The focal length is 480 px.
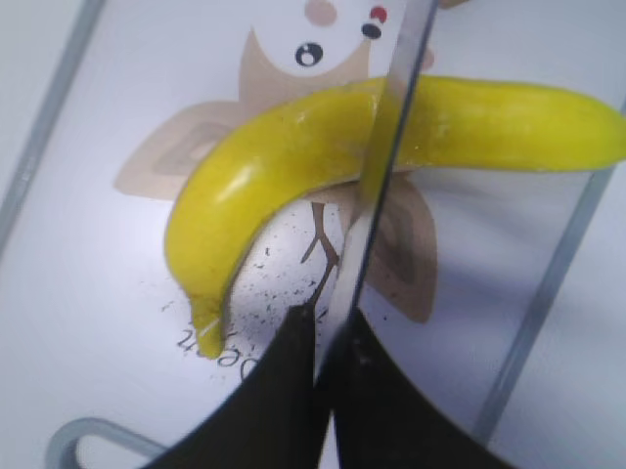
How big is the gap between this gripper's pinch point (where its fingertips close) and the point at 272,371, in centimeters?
2.9

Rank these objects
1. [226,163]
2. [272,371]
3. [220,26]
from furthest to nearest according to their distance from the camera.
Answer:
[220,26]
[226,163]
[272,371]

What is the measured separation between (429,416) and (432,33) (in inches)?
6.34

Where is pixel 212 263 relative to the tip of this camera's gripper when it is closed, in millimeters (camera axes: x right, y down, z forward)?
(-39, -17, 54)

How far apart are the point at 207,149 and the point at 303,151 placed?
0.168ft

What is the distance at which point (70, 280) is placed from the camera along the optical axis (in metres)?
0.201

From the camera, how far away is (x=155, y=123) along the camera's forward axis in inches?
7.67

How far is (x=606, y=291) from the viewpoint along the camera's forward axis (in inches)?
8.12

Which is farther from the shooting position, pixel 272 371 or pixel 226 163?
pixel 226 163

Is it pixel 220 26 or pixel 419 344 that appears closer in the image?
pixel 419 344

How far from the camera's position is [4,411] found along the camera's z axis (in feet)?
0.675

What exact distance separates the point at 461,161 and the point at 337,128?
4.5cm

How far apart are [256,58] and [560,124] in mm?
115

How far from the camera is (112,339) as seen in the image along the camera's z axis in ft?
0.665

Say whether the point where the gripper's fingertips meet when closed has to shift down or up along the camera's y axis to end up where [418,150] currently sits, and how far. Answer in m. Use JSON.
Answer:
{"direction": "up", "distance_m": 0.057}

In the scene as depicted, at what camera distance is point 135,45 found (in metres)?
0.192

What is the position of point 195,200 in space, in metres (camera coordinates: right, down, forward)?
(-0.042, -0.007, 0.167)

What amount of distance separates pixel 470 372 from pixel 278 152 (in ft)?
0.406

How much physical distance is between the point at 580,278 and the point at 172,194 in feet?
0.575

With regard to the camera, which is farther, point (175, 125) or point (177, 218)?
point (175, 125)

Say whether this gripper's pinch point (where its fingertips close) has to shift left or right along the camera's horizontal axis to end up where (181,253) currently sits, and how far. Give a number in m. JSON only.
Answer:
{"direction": "left", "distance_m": 0.050}

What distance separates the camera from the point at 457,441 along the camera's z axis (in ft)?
0.215

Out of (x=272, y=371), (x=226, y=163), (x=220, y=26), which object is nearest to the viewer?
(x=272, y=371)

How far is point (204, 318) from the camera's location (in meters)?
0.187

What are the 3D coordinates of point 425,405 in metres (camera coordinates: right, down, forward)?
(0.017, 0.029, 0.076)

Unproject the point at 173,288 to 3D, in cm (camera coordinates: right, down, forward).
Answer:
(-5.9, 2.8, 20.0)

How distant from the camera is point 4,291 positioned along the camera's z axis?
20.1 cm
